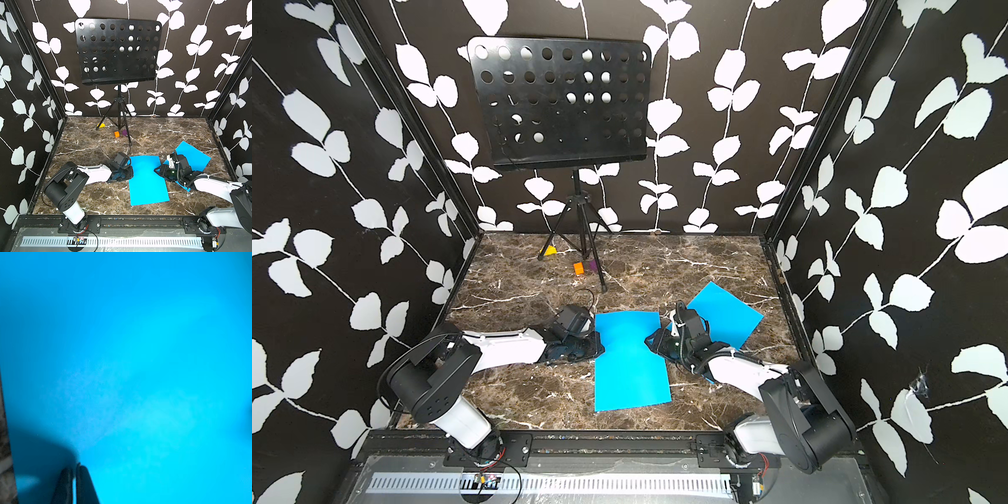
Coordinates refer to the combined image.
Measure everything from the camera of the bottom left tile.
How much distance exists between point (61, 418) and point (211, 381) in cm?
9.8

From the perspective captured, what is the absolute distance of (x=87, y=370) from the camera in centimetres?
8.8

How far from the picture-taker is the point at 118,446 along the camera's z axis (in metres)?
0.112

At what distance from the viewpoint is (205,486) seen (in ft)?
0.518

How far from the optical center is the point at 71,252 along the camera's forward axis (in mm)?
69

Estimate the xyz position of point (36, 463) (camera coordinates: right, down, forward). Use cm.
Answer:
(-3.9, 3.5, 8.0)

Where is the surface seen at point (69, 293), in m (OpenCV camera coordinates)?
(-0.022, -0.031, 0.072)

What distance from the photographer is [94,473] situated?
105 mm

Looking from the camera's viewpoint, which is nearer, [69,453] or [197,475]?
[69,453]

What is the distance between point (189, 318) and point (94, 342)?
60 millimetres

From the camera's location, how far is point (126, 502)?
12.3 centimetres

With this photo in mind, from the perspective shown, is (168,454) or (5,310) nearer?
(5,310)

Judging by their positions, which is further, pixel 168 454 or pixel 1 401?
pixel 168 454

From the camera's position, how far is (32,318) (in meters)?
0.066

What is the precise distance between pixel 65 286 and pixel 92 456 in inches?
3.04

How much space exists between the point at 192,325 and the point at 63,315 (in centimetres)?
7.6

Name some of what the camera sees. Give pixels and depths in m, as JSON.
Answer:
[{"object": "blue paper", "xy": [144, 345], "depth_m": 0.101}]

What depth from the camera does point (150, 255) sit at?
0.094 meters
